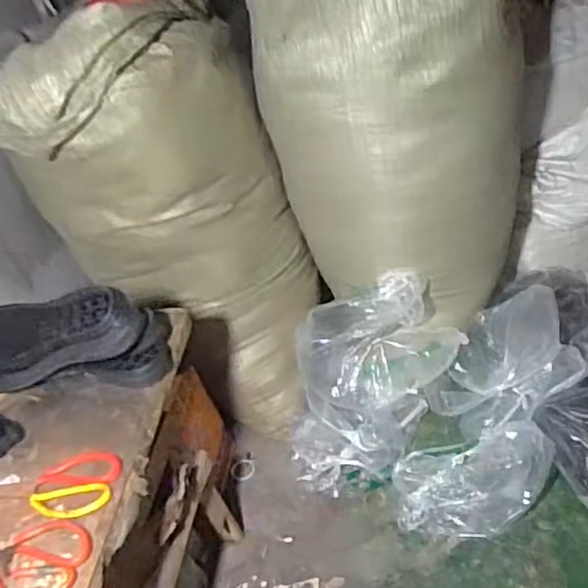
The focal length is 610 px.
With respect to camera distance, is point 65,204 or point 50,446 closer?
point 50,446

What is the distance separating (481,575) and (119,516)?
0.668 meters

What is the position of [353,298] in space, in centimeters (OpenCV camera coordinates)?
(13.3, 1.6, 130.7)

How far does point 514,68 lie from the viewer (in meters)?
1.144

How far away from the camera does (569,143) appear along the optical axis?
149.6 centimetres

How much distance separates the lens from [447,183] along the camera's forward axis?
118.8 centimetres

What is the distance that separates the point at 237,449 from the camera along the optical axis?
1437 millimetres

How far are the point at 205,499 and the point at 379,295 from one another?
1.724 feet

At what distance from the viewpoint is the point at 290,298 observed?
4.703 feet

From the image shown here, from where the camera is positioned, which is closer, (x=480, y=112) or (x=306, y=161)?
(x=480, y=112)

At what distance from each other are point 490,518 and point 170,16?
1.008 meters

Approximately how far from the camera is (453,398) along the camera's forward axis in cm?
128.9

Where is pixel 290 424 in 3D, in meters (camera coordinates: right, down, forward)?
(0.000, 0.307, 1.423)

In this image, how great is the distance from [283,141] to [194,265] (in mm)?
286

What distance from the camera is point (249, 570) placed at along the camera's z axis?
120.8cm

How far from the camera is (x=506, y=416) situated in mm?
1197

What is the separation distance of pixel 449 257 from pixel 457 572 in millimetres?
641

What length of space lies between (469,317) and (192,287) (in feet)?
1.904

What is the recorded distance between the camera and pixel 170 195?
3.742 ft

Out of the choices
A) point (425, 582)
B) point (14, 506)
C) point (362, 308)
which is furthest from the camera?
point (362, 308)

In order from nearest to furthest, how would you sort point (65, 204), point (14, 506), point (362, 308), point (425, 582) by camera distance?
point (14, 506) < point (425, 582) < point (65, 204) < point (362, 308)

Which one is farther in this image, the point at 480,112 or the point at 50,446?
the point at 480,112

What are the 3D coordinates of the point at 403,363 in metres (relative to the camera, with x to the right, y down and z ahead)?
(0.235, 0.151, 1.282)
